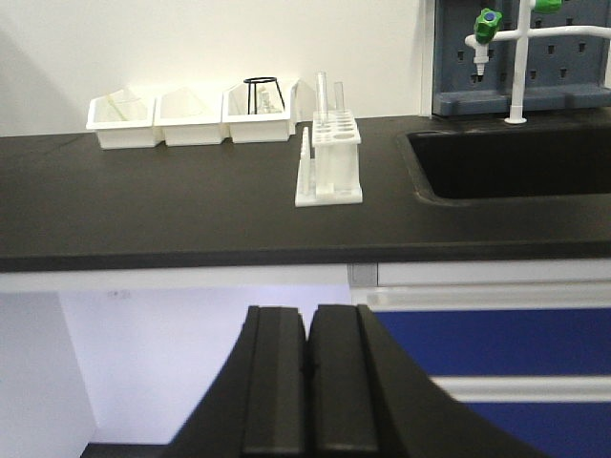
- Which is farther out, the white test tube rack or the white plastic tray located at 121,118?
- The white plastic tray is further away.
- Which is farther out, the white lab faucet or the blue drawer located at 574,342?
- Looks like the white lab faucet.
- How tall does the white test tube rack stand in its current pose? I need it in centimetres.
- I'd say 9.7 cm.
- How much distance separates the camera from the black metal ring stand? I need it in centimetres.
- Close to 109.2 cm.
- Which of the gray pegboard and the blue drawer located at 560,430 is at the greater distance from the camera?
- Probably the gray pegboard.
